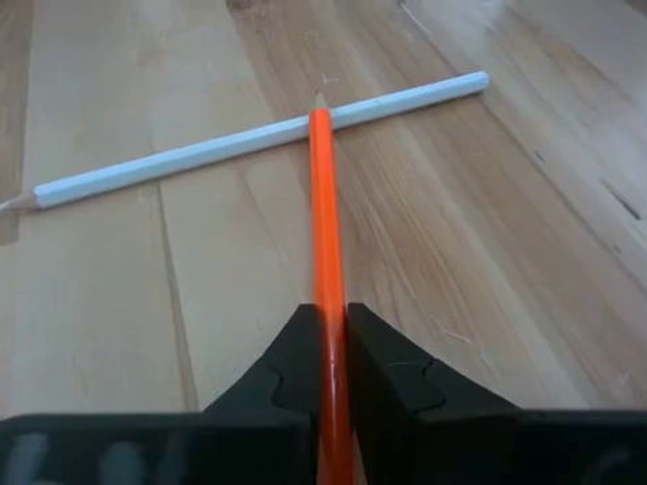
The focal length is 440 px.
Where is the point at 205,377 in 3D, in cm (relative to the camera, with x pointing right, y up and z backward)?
(-2.9, -3.3, -10.5)

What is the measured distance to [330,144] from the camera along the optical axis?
0.469 ft

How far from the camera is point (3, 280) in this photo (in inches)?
4.56

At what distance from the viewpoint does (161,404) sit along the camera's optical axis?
0.330ft

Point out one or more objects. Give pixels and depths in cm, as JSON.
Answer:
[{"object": "white pencil", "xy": [194, 151], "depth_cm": 14.1}, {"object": "orange-red pencil", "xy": [324, 204], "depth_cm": 12.8}]

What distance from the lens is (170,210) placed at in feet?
0.435

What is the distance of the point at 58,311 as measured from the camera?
112 mm

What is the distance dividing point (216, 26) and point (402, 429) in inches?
7.35

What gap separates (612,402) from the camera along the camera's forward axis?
0.108 metres

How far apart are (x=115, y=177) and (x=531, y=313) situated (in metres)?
0.129

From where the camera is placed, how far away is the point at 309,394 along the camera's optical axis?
6.3cm

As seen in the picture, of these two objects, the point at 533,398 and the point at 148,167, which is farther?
the point at 148,167

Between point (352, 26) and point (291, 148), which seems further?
point (352, 26)

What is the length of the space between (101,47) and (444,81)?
141 mm

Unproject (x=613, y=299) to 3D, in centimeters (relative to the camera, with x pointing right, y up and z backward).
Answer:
(7.8, -1.6, -12.4)

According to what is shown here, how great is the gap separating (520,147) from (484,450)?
135 mm

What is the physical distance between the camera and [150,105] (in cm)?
15.9

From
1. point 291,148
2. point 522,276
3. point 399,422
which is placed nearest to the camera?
point 399,422
